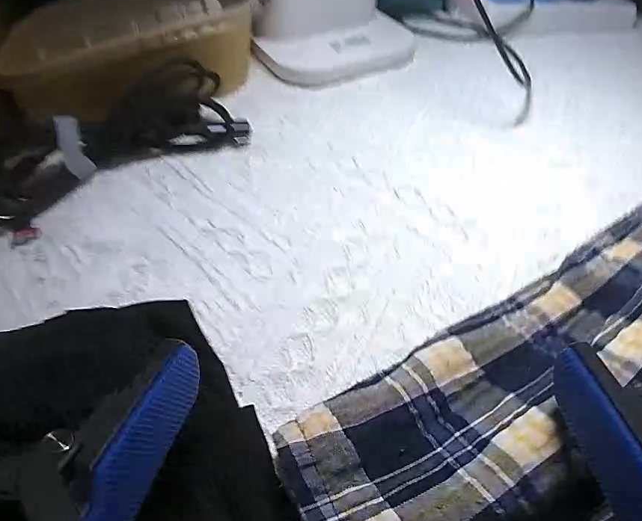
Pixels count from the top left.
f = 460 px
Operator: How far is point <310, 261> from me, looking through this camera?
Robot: 0.183 m or so.
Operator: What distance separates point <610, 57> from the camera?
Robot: Around 0.293 m.
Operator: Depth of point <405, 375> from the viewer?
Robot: Estimated at 0.136 m.
